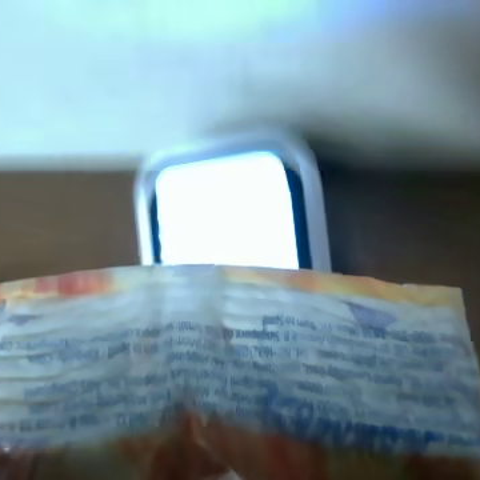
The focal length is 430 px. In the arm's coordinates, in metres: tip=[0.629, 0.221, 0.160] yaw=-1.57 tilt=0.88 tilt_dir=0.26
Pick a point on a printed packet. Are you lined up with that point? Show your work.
Printed packet: at (222, 352)
Spot straight below the gripper: (209, 397)
Error right in the image ~ 0.012 m
Error up in the image ~ 0.004 m
Image right, in the arm's axes = (cos(yaw), sin(yaw)) = (cos(-1.57), sin(-1.57)) = (0.001, -1.000)
Image up, in the arm's axes = (-sin(yaw), cos(yaw)) = (1.000, 0.001)
Move = error right * image right + error up * image up = 0.012 * (0.001, -1.000) + 0.004 * (1.000, 0.001) = (0.004, -0.012) m
Goal = tip + move = (0.629, 0.221) + (0.004, -0.012) = (0.633, 0.209) m
Distance to move = sqrt(0.004**2 + (-0.012)**2) = 0.013 m
Lined up (within 0.02 m)? 0.013 < 0.02, so yes
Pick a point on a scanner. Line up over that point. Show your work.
Scanner: at (231, 206)
Spot straight below the gripper: (209, 397)
Error right in the image ~ -0.013 m (measured parallel to the ground, though from here the point appears right of the landing spot)
Error up in the image ~ 0.083 m
Image right, in the arm's axes = (cos(yaw), sin(yaw)) = (cos(-1.57), sin(-1.57)) = (0.001, -1.000)
Image up, in the arm's axes = (-sin(yaw), cos(yaw)) = (1.000, 0.001)
Move = error right * image right + error up * image up = -0.013 * (0.001, -1.000) + 0.083 * (1.000, 0.001) = (0.083, 0.013) m
Goal = tip + move = (0.629, 0.221) + (0.083, 0.013) = (0.712, 0.234) m
Distance to move = sqrt(0.083**2 + 0.013**2) = 0.084 m
Lined up already (within 0.02 m)? 0.084 >= 0.02, so no
